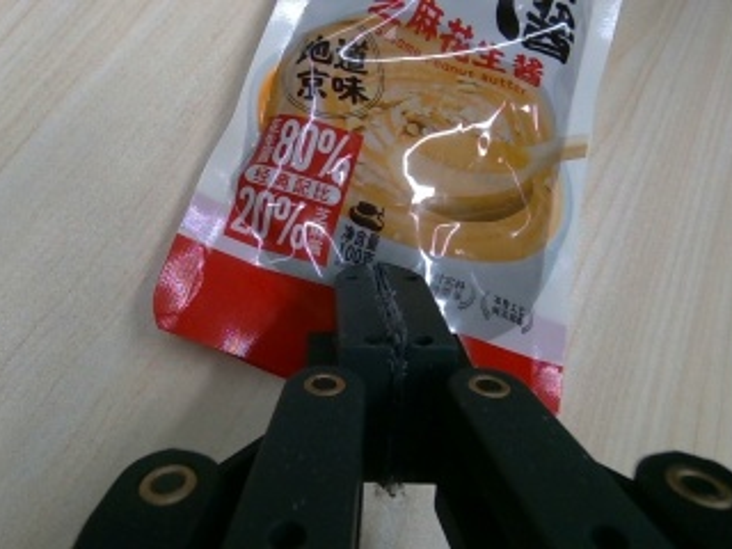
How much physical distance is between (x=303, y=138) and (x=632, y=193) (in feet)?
0.325

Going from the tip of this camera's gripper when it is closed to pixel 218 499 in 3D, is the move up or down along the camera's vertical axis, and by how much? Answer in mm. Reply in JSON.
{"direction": "down", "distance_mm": 17}

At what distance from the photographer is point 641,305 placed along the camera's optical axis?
0.139 metres

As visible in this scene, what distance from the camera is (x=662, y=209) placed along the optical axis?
0.150m

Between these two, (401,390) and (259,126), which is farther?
(259,126)

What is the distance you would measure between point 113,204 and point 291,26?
61mm

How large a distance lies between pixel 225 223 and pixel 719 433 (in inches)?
5.35

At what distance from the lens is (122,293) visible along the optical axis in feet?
0.333

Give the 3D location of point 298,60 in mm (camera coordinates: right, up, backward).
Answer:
(-16, 50, -115)

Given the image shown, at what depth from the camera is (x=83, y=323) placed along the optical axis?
0.320ft

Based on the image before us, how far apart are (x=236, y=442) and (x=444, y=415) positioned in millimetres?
52

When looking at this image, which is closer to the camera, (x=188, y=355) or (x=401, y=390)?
(x=401, y=390)

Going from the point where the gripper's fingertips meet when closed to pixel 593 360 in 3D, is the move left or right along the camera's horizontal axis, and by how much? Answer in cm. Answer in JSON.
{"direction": "right", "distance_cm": 5.6}

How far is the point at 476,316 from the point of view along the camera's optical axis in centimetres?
11.5

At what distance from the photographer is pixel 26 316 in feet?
0.311

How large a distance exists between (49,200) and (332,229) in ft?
0.201

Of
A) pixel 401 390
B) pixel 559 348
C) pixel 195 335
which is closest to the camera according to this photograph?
pixel 401 390

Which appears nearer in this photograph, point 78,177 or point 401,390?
point 401,390

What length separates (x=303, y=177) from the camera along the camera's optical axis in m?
0.109

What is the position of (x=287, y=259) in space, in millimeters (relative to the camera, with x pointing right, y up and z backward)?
(-17, 3, -106)

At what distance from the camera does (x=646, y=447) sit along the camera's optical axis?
0.418 ft

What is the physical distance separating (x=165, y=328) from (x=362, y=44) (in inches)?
3.10

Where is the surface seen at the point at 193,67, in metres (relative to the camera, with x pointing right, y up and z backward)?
(-0.043, 0.051, -0.119)

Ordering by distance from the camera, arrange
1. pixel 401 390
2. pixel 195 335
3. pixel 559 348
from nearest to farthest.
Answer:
pixel 401 390 → pixel 195 335 → pixel 559 348

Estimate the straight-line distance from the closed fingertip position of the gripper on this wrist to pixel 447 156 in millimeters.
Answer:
39

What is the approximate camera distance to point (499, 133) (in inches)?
4.75

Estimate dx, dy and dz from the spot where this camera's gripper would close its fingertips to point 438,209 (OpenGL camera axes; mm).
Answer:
(15, 22, -1)
